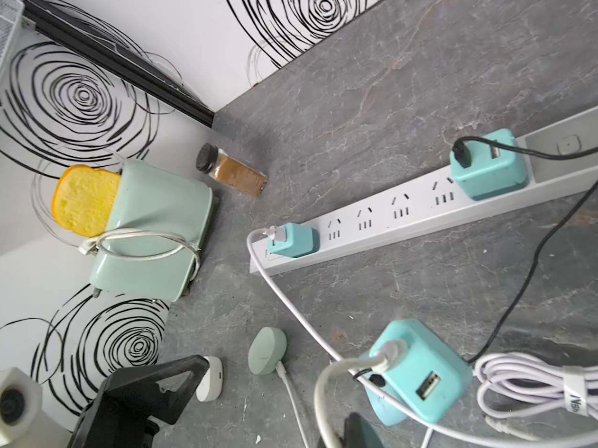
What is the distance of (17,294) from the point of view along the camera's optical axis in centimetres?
61.4

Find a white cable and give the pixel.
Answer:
(322, 398)

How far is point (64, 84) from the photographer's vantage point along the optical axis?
2.148 ft

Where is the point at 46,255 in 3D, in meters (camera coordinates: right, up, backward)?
(-0.471, -0.059, -0.644)

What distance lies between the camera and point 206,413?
0.374m

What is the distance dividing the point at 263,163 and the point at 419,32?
0.294 m

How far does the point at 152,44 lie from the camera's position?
0.711m

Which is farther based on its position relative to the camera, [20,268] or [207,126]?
[207,126]

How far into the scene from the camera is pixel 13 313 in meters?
0.608

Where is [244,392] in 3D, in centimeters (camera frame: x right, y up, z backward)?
(-5.8, -17.5, -35.2)

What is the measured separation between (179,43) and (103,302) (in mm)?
512

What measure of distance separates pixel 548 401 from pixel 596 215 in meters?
0.144

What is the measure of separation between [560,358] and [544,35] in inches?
11.11

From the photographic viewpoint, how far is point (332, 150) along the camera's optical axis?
18.57 inches

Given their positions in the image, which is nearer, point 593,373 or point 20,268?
point 593,373

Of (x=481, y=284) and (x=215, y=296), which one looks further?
(x=215, y=296)

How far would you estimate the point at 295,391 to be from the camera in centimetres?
31.6

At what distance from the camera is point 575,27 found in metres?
0.280
